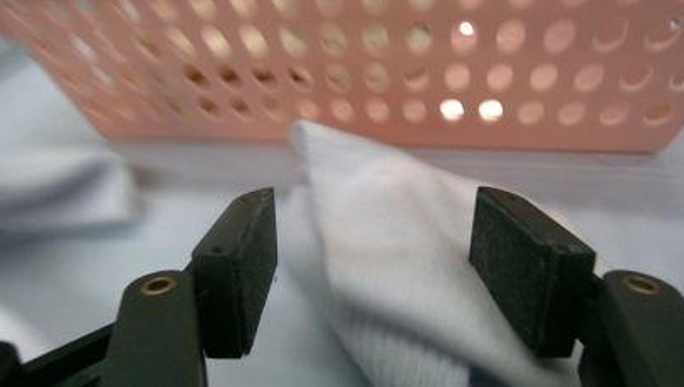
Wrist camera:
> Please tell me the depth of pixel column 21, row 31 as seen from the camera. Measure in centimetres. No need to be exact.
14cm.
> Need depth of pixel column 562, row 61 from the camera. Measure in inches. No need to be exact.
5in.
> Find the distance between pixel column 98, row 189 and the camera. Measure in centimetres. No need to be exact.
15cm.
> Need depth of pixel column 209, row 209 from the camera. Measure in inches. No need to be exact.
6in.
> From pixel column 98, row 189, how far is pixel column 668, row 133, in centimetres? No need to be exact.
23cm.
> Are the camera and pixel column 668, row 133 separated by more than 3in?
Yes.
